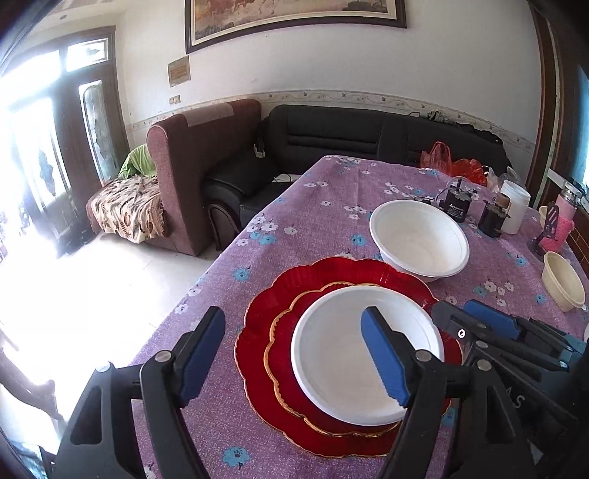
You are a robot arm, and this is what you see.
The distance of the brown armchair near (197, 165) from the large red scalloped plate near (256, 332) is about 126.9 centimeters.
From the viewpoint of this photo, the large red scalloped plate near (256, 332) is 19.3 centimeters away.
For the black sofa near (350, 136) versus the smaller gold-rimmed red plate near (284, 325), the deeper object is the black sofa.
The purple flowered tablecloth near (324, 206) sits 43.4 centimeters from the camera.
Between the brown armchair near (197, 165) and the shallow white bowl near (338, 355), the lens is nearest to the shallow white bowl.
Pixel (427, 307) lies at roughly 20.2 centimeters from the camera.
